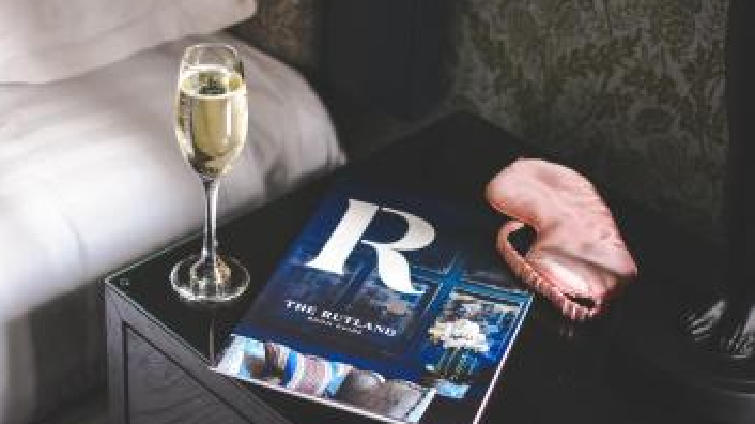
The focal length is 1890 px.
How far is the magazine cover seen at (x=386, y=313) from the champagne flute seen at (x=210, y=159) (m)? A rough figure will do. Format: JSON

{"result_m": 0.2}

What's the z-distance of the magazine cover seen at (x=386, y=313) from the camera (m)? A rough figure will do. Format: JSON

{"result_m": 1.5}

Where along the depth axis is the champagne flute seen at (x=210, y=159), counting from the camera (m)? A rough figure will do. Format: JSON

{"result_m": 1.5}

how far is it point (x=375, y=50) to the white pillow seen at (x=84, y=18)
(in m) A rough figure will do. Format: JSON

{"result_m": 0.3}

Can you tell how much farther the camera is from point (x=11, y=63) than from point (x=437, y=300) (m)? A rough figure will do. Format: JSON

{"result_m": 0.3}

the camera and the white pillow seen at (x=84, y=18) less than 3.9 meters apart? Format: JSON

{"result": true}

depth check: point (x=54, y=22) vs the pink satin eye mask seen at (x=561, y=238), which is farther
Format: JSON

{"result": "point (x=54, y=22)"}

